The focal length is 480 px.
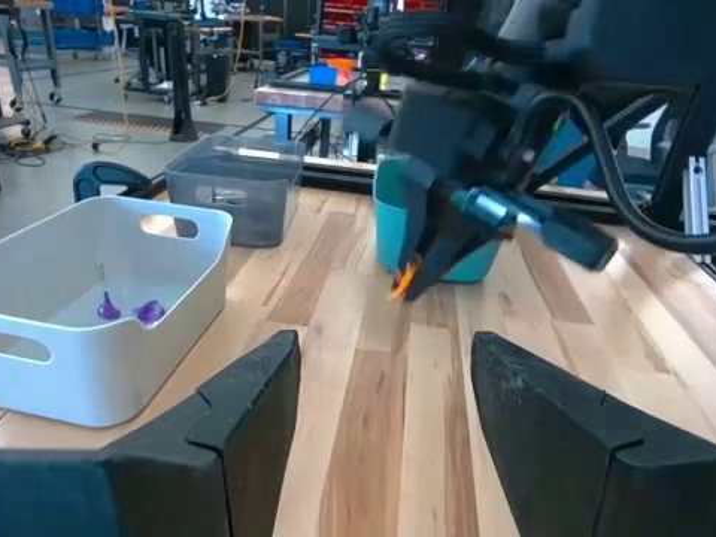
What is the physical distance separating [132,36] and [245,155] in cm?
537.4

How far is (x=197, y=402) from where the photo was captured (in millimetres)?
70

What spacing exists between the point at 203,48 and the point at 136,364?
197.61 inches

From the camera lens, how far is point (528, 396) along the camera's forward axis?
79 millimetres

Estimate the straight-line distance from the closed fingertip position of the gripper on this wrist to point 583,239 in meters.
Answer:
0.172

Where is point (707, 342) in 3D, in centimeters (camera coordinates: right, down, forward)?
(33.0, 7.0, 45.9)

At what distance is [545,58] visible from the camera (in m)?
0.235

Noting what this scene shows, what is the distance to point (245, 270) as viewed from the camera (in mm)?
506

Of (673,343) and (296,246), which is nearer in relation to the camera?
(673,343)

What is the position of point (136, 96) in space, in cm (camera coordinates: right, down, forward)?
(-247.1, -191.9, 531.1)

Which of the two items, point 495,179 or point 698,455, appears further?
point 495,179

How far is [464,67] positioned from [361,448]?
9.09 inches

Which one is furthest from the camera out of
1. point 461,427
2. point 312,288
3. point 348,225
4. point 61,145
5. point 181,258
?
point 61,145

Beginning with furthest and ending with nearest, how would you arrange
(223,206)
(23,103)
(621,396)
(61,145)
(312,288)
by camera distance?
(23,103)
(61,145)
(223,206)
(312,288)
(621,396)

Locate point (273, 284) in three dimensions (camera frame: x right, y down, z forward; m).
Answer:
(-0.085, 0.016, 0.486)

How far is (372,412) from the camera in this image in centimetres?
33.8

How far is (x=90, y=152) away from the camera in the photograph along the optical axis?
3889mm

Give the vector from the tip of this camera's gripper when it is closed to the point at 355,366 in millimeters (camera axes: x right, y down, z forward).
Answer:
(-9, 57, 273)

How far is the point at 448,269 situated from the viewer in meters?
0.311

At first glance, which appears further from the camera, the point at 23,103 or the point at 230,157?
the point at 23,103

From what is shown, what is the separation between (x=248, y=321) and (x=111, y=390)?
0.146 metres

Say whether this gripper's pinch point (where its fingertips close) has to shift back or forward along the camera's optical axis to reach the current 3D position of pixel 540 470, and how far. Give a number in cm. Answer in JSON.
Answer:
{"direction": "back", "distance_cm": 3.3}

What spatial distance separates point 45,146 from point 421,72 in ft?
14.623

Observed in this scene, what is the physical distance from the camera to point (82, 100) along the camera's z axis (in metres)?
5.028

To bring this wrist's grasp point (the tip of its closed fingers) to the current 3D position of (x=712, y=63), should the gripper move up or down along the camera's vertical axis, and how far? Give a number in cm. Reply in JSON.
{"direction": "up", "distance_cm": 9.9}

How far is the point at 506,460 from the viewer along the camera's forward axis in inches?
3.46

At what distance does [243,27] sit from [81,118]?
71.68 inches
